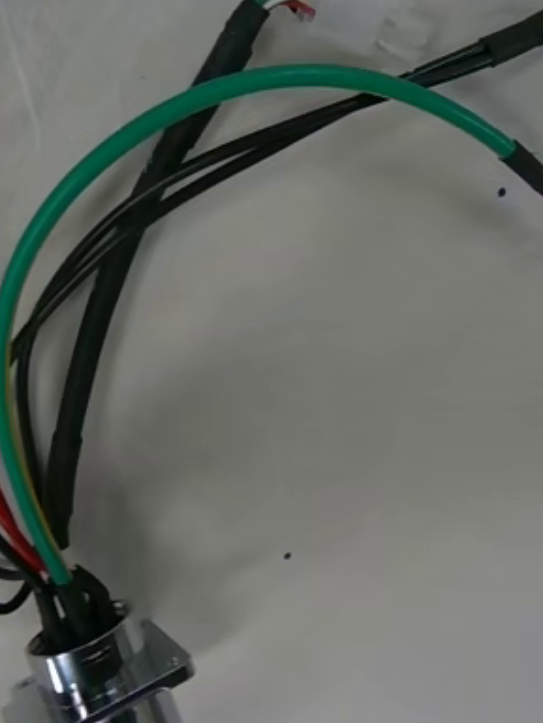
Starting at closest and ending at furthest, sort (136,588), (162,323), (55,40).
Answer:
(55,40), (162,323), (136,588)

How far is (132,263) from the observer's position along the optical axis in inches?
4.95

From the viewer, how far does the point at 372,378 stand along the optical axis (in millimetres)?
143

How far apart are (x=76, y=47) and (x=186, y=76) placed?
0.02 m

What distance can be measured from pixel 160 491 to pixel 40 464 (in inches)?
0.92

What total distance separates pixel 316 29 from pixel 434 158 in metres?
0.03

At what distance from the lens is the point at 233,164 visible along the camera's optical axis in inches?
4.80

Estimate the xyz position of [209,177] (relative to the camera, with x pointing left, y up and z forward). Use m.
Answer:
(0.010, 0.030, 0.122)

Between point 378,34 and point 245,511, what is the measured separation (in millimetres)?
92

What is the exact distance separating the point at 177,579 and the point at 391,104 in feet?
0.33

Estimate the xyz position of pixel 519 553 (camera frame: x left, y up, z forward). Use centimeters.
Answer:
(-5.7, -4.4, 16.8)

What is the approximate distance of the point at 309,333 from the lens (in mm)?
137

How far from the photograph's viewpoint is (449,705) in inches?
7.24

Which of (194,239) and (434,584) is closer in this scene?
(194,239)

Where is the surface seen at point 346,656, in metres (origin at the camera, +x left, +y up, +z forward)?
(-0.017, -0.069, 0.170)

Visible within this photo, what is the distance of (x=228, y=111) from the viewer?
4.70 inches

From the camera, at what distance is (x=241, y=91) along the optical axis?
11.2cm

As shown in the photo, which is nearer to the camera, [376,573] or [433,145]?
[433,145]

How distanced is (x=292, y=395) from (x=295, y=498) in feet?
0.08

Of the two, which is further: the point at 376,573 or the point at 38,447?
the point at 376,573

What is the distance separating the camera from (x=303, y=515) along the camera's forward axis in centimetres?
15.3

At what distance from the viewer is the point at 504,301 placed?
0.14 metres

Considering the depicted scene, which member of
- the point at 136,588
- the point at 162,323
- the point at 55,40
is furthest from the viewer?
the point at 136,588
